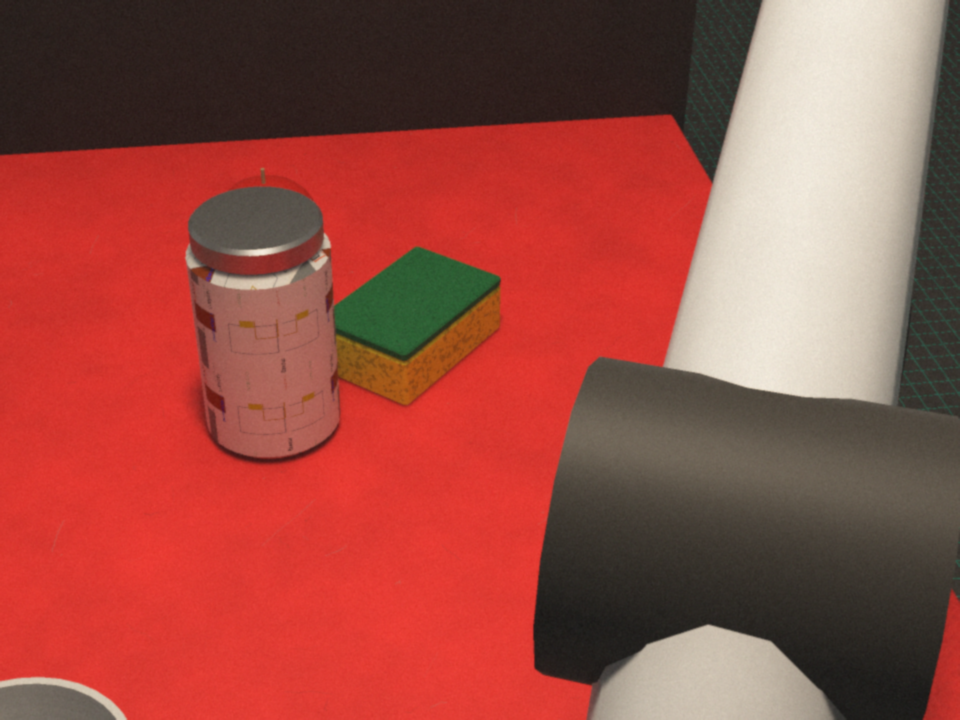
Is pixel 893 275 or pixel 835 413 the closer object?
pixel 835 413

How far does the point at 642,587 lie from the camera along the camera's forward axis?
1.093 feet

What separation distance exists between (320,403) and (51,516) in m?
0.15

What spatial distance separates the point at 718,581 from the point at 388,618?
37.9cm

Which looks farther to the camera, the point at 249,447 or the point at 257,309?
the point at 249,447

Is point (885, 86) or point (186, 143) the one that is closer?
point (885, 86)

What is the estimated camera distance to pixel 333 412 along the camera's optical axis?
2.589 feet

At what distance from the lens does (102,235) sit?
0.97m

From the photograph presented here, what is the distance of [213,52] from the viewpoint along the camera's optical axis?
1047 mm

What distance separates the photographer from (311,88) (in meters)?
1.07

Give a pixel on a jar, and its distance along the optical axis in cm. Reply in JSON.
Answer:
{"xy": [264, 320], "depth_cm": 72.4}

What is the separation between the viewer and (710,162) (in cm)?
281.9

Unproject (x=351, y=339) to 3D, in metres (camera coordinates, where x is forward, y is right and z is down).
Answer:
(0.819, -0.074, -0.012)

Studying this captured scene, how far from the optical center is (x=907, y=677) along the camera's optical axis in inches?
12.74

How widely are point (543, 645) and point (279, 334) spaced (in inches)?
16.05

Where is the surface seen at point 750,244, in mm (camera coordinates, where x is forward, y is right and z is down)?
(402, 77, -33)

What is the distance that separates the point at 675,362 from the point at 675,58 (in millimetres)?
761

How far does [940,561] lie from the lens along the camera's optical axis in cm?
31.9
